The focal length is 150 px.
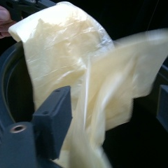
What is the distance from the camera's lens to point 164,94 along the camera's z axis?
3.66 inches

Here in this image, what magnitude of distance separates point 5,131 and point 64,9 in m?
0.185

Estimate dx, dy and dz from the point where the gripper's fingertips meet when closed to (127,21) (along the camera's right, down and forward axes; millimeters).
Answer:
(433, -658, 1423)

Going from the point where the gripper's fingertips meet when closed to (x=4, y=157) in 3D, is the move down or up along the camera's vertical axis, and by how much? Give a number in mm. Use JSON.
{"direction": "down", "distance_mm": 17}

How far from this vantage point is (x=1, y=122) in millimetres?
99

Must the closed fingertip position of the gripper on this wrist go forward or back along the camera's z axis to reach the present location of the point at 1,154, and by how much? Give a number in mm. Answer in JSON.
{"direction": "back", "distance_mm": 57}

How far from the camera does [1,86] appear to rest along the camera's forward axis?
144 mm

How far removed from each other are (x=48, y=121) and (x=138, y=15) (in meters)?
1.597

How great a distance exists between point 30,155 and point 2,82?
11.5 cm

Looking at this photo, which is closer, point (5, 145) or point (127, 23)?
point (5, 145)

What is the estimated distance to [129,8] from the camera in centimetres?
144.0

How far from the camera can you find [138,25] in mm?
1463

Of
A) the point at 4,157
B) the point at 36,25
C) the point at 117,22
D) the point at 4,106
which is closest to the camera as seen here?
the point at 4,157

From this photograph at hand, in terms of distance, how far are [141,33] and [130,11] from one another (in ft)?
0.811

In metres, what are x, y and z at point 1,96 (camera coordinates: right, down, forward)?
(-0.069, 0.010, 0.136)

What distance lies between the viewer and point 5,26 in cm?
28.0

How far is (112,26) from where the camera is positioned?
1.526 metres

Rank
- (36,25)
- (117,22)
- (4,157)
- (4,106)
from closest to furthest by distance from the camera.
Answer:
(4,157) < (4,106) < (36,25) < (117,22)

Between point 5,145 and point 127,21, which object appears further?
point 127,21

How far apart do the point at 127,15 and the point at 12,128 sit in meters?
1.653

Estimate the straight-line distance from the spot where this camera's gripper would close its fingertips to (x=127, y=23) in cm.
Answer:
163.4

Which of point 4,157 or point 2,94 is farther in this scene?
point 2,94

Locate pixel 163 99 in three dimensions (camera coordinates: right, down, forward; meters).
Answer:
(0.052, 0.010, 0.094)

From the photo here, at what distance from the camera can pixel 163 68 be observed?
23.2 centimetres

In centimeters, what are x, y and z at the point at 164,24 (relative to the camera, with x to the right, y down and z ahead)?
(78.4, -58.0, 140.2)

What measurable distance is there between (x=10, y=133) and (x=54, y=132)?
1.7 cm

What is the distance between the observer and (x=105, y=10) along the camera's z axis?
139.3 cm
